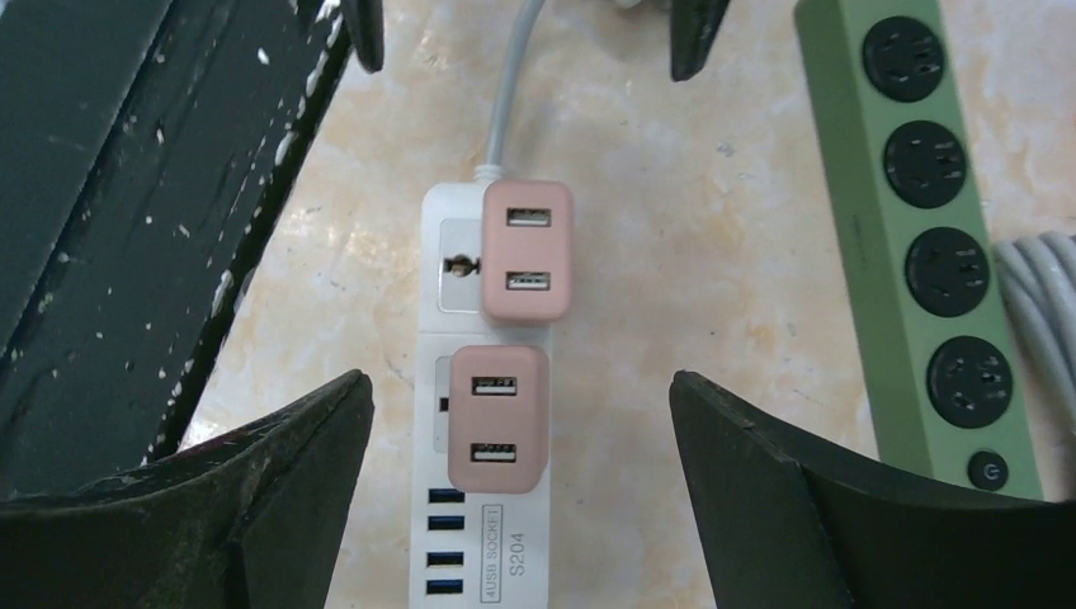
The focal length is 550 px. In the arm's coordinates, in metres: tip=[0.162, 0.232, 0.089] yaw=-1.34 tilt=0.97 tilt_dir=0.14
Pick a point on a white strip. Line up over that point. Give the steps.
White strip: pixel (444, 216)
Where the gripper would land: (523, 383)
Gap right in the image ≈ -0.024 m
Gap up in the image ≈ 0.058 m
Image right, in the arm's axes = (cos(yaw), sin(yaw)) = (cos(-1.34), sin(-1.34)) = (0.229, -0.973)
Image up, in the arm's axes = (-sin(yaw), cos(yaw)) = (0.973, 0.229)
Move = gap right * image right + gap up * image up = -0.024 * (0.229, -0.973) + 0.058 * (0.973, 0.229) = (0.051, 0.037) m
Goal = tip + move = (0.162, 0.232) + (0.051, 0.037) = (0.213, 0.269) m
Distance to move = sqrt(0.051^2 + 0.037^2) = 0.063 m
Lined up to begin with (within 0.02 m)? 0.063 >= 0.02, so no
